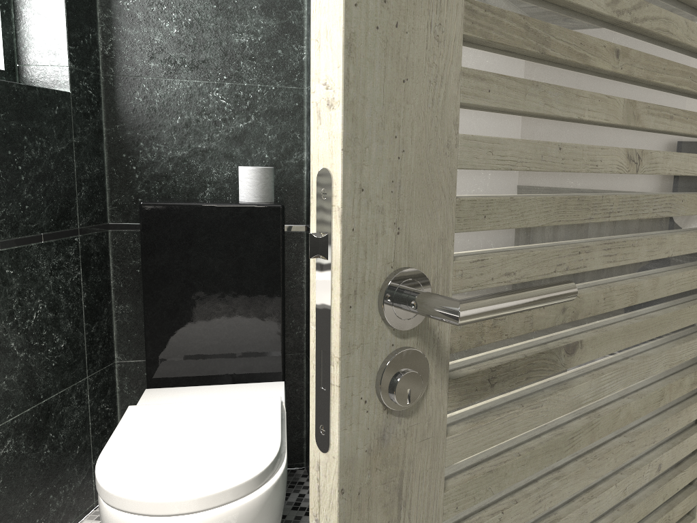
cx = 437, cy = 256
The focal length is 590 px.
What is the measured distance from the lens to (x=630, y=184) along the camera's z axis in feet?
2.91

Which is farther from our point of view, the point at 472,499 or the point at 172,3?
the point at 172,3

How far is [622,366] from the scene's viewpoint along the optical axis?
916 mm

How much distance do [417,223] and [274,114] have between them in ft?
6.43

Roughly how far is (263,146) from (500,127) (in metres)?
1.88

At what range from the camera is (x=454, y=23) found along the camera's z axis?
578mm

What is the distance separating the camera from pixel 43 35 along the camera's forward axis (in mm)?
2006

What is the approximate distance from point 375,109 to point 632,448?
2.38 feet

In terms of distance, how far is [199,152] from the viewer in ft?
7.59

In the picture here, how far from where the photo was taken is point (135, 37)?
2.20 metres

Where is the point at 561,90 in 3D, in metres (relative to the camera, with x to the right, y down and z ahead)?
(0.15, -0.20, 0.71)

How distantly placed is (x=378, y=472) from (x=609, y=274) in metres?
0.47

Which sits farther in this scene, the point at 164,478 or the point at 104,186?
the point at 104,186

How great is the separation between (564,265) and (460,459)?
27 cm

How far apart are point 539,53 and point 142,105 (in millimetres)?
2017

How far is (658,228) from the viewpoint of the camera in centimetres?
97

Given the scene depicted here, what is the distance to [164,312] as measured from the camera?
2148 mm

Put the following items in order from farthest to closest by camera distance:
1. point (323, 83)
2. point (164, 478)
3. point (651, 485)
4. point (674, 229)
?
1. point (164, 478)
2. point (651, 485)
3. point (674, 229)
4. point (323, 83)

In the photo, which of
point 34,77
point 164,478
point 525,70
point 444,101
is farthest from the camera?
point 34,77

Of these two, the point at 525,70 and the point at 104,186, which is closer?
the point at 525,70

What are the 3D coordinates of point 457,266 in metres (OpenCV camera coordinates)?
(0.02, 0.01, 0.63)

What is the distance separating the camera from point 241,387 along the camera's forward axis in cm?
217

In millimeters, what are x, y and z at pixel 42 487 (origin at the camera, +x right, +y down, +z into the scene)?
(-1318, 767, 1982)
